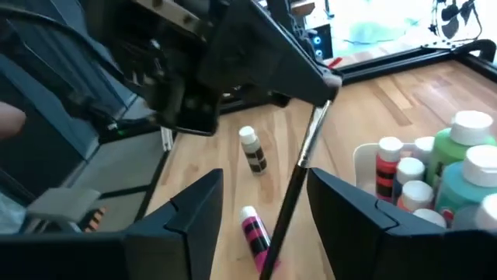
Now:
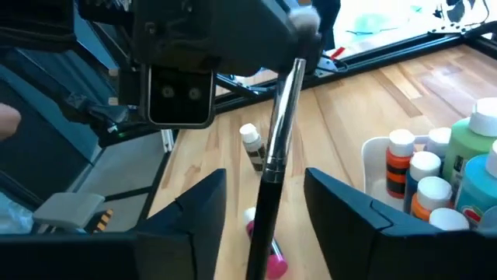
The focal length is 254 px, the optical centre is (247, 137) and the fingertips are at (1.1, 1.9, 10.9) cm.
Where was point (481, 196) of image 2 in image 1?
[457, 198]
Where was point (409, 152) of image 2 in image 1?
[397, 157]
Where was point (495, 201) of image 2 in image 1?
[468, 202]
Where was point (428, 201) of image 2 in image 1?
[411, 203]
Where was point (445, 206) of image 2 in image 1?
[426, 207]
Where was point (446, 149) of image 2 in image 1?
[429, 156]
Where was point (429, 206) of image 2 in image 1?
[413, 207]
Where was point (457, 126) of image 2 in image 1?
[440, 135]
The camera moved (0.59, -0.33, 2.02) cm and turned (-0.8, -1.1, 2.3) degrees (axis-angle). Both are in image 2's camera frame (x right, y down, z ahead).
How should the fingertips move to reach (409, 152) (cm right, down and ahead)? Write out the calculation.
In image 1: (397, 157)
Lens distortion: small
With the camera's turn undone = (397, 157) rotated by (0.8, 1.1, -2.3) degrees = (404, 147)
Disparity in x = 404 − 409 = -5 px, too small to triangulate
Depth by eye ≈ 29.2 cm
Right of the camera ≈ 18.9 cm
Down from the camera ≈ 1.7 cm
Offset = (right, down, depth) − fingertips = (18.9, 1.7, 29.2) − (1.1, 1.9, 10.9) = (17.8, -0.2, 18.3) cm
Would the fingertips close on that exact spot? no
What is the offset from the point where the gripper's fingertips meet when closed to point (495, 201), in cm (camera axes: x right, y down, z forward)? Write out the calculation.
In image 1: (468, 202)
Lens distortion: small
With the camera's turn undone = (468, 202) rotated by (0.8, 1.1, -2.3) degrees = (478, 190)
Disparity in x = 478 − 495 = -17 px
Pixels from centre = 478 − 247 = 231 px
Depth = (focal length × move right − pixels from centre × move ahead) / disparity = (254 × 0.59 − 231 × 2.02) / (-17) = (149.86 − 466.62) / (-17) = -316.76 / (-17) = 18.6 cm
Right of the camera ≈ 18.4 cm
Down from the camera ≈ 4.7 cm
Offset = (right, down, depth) − fingertips = (18.4, 4.7, 18.6) − (1.1, 1.9, 10.9) = (17.3, 2.8, 7.7) cm
Would the fingertips close on that exact spot? no
